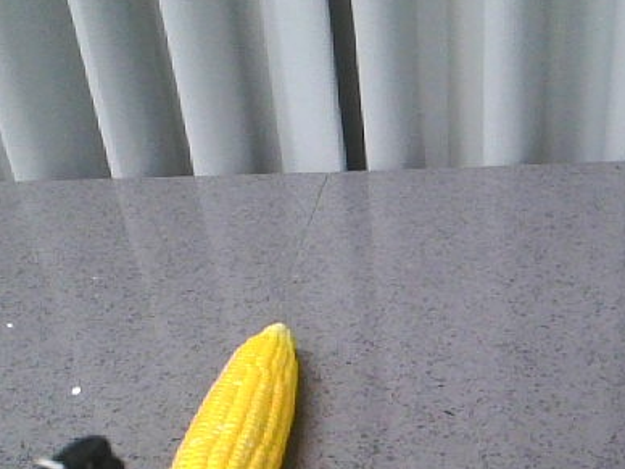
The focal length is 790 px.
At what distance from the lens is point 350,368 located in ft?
1.61

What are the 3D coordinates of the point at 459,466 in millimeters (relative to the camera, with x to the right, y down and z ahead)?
(76, 120, 403)

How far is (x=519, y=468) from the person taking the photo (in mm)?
397

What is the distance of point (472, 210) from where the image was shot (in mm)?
672

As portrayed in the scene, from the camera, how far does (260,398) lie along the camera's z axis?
403 millimetres

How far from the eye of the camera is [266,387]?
1.358 ft

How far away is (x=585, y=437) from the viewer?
41.1cm

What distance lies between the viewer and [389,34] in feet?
2.39

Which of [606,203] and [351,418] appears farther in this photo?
[606,203]

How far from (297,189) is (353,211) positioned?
79 millimetres

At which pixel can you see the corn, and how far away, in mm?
[232, 455], 364 mm

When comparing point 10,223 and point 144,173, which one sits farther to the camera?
point 144,173

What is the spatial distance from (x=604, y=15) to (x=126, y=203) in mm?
465

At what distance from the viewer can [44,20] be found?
78.3cm

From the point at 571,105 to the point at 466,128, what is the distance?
0.10 meters

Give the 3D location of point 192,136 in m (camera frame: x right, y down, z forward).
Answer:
(-0.118, -0.097, 0.803)

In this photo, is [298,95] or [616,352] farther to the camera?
[298,95]

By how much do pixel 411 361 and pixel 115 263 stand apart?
282 millimetres
